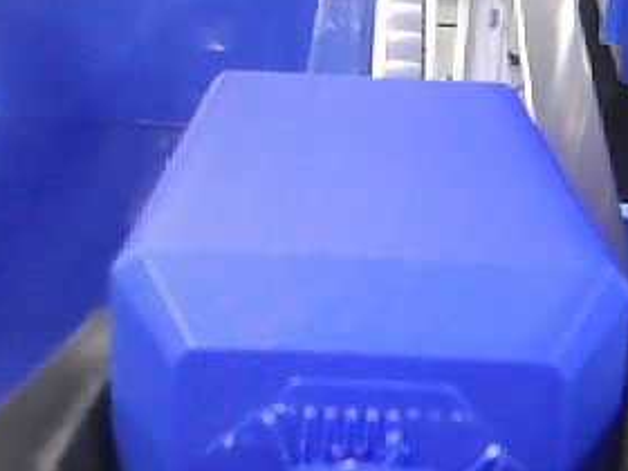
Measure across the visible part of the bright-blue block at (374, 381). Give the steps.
Physical size ~ 4.3 cm
Endpoints: (113, 381), (626, 381)
Size in the image = 626 - 113 = 513 px
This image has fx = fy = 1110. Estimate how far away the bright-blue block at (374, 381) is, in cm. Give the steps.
Distance = focal length * physical size / size in the image = 1110 * 4.3 / 513 = 9.3 cm
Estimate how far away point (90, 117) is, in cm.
60.3
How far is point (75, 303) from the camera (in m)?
0.49
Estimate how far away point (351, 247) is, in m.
0.09
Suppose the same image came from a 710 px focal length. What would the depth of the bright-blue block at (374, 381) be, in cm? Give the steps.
Distance = focal length * physical size / size in the image = 710 * 4.3 / 513 = 6.0 cm
